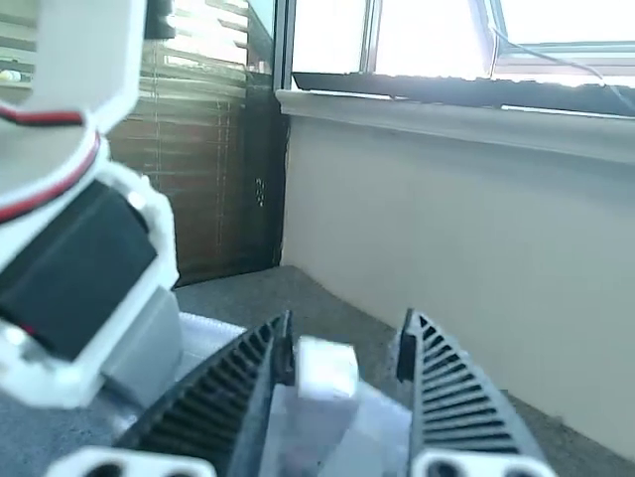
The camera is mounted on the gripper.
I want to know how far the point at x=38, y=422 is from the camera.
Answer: ~36.8 centimeters
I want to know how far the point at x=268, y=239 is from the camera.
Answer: ~78.3 centimeters
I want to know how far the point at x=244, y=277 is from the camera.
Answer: ~71.4 centimeters
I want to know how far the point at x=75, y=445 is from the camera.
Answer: ~35.0 centimeters
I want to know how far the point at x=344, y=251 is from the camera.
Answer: ~64.6 centimeters
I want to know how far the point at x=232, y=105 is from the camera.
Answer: ~68.3 centimeters
